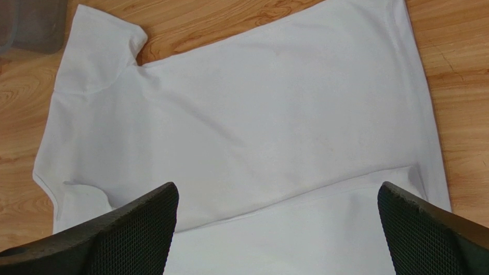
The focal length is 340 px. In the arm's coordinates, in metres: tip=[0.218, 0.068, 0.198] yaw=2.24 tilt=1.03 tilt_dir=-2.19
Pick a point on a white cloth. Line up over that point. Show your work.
White cloth: at (261, 119)
Where the gripper would land: (367, 180)
Offset right in the image: about -0.116 m
Offset up in the image: about 0.068 m
Image right, in the arm's axes = (cos(yaw), sin(yaw)) = (cos(2.24), sin(2.24)) = (-0.620, 0.784)
Image up, in the arm's axes = (-sin(yaw), cos(yaw)) = (-0.784, -0.620)
Move = offset right * image right + offset up * image up = -0.116 * (-0.620, 0.784) + 0.068 * (-0.784, -0.620) = (0.019, -0.133) m
Target = tip + move = (0.218, 0.068) + (0.019, -0.133) = (0.237, -0.065) m
Length of the move = sqrt(0.019^2 + (-0.133)^2) = 0.134 m
Lined up already (within 0.02 m)? 0.134 >= 0.02, so no
